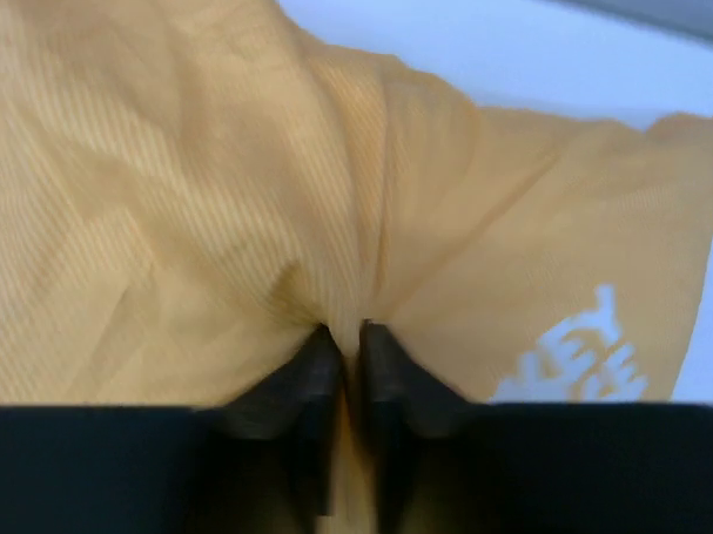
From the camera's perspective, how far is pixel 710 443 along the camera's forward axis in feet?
0.100

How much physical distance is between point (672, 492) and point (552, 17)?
0.376 m

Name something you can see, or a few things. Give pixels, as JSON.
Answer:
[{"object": "pillowcase", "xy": [190, 201]}]

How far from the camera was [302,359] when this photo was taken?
0.339ft

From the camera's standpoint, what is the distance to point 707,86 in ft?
1.159

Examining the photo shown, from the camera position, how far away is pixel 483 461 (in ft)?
0.102

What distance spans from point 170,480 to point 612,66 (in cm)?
40.0

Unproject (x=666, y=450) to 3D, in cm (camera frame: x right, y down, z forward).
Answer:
(2.0, 1.2, 3.0)

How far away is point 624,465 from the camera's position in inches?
1.16

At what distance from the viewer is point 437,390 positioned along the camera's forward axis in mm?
86

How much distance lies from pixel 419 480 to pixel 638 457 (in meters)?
0.023

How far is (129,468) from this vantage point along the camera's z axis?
29mm

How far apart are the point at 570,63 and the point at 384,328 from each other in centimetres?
29.4

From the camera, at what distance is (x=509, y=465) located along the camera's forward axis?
0.097 feet

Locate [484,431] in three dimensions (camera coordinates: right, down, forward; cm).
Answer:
(0.9, 1.1, 3.1)
